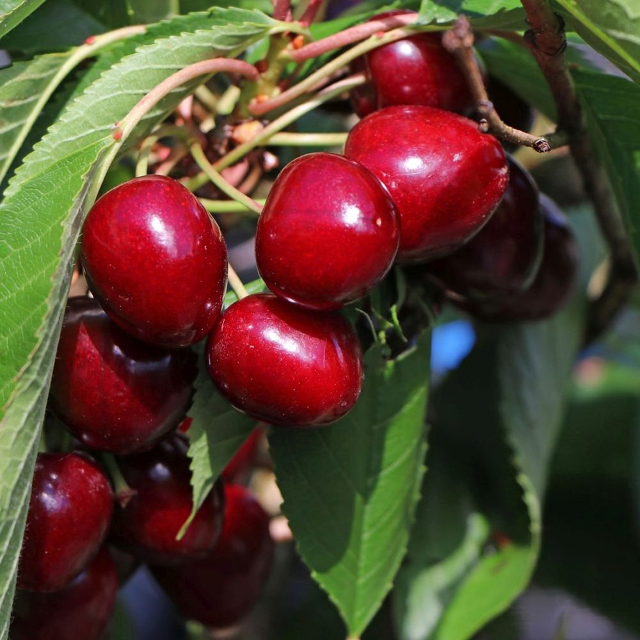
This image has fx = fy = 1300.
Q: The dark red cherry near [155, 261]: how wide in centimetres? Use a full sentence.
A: Measured across, the dark red cherry near [155, 261] comes to 2.2cm.
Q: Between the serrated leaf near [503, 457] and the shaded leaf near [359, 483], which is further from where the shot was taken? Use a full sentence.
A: Measured from the camera, the farther of the shaded leaf near [359, 483] and the serrated leaf near [503, 457] is the serrated leaf.
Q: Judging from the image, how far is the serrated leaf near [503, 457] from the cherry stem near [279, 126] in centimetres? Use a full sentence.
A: The serrated leaf near [503, 457] and the cherry stem near [279, 126] are 10.8cm apart.
